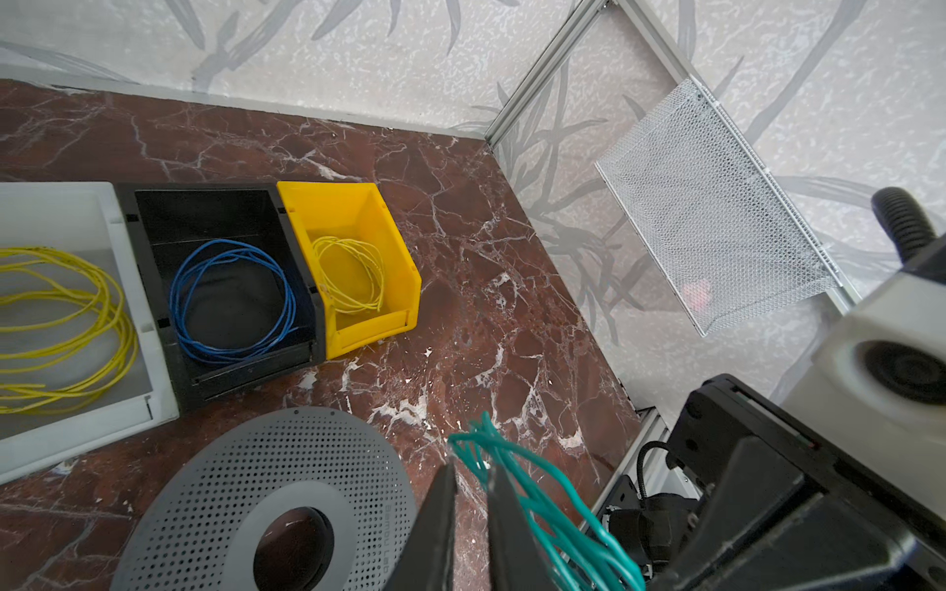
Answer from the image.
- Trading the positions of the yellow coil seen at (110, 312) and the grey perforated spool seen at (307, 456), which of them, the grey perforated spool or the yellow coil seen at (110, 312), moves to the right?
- The yellow coil
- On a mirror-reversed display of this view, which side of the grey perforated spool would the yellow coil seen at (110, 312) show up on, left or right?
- Right
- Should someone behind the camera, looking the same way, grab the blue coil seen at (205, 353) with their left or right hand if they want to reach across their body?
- Right
